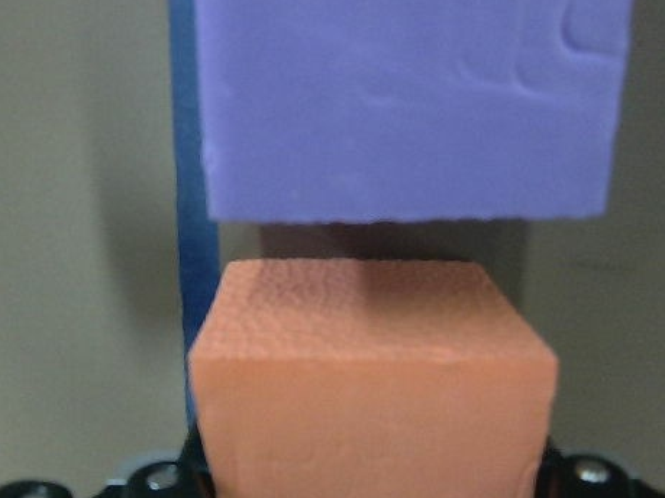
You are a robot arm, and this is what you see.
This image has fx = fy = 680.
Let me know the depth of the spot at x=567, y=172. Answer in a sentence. The spot at x=567, y=172 sits about 9.8 centimeters away.
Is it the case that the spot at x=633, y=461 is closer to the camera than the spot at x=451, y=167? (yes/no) no
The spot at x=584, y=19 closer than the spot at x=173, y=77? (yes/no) yes
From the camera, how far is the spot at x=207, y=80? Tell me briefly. Around 9.6 centimeters.
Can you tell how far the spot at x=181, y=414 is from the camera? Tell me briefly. Depth: 17.5 centimeters.
